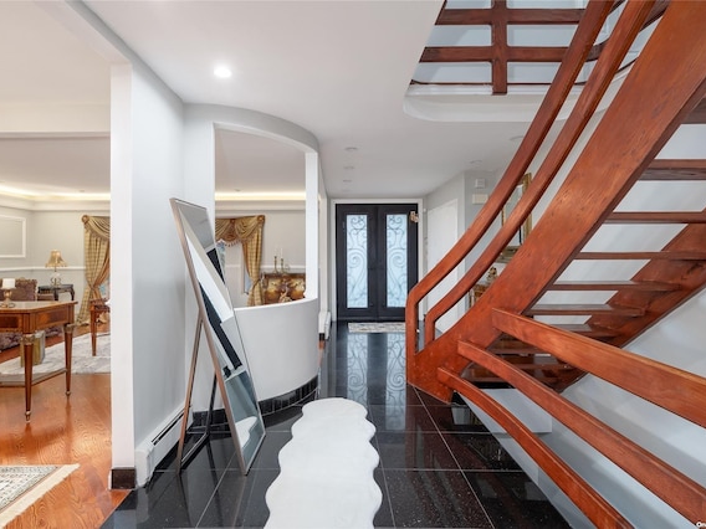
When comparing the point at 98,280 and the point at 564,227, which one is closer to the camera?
the point at 564,227

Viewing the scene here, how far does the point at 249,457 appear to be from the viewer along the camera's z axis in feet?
6.94

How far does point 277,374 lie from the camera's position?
289 centimetres

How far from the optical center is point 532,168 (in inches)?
166

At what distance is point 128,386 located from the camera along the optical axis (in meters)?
1.89

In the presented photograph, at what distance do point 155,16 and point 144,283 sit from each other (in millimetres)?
1327

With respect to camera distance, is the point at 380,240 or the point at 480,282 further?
the point at 380,240

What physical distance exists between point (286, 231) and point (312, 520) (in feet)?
20.5

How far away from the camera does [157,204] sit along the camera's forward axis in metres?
2.16

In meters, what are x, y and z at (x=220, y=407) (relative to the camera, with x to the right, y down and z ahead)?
(-0.97, 1.04, 2.62)

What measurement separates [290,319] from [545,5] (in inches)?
139

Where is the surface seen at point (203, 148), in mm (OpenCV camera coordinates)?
(-1083, -838, 2595)

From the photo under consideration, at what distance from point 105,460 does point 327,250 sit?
4.88 meters

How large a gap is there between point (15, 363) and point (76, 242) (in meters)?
3.84

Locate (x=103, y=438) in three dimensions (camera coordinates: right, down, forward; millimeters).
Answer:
(-1718, 1202, 2458)

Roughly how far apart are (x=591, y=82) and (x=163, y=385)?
277 cm

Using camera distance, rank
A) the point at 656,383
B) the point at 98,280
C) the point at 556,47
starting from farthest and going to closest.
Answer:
the point at 98,280 → the point at 556,47 → the point at 656,383

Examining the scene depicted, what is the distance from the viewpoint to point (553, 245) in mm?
1726

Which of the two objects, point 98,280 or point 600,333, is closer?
point 600,333

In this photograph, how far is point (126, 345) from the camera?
188cm

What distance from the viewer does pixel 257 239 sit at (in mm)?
7338

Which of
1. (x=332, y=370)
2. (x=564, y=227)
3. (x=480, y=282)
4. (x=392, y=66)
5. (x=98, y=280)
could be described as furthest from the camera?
(x=98, y=280)

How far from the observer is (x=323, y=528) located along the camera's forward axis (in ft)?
5.20
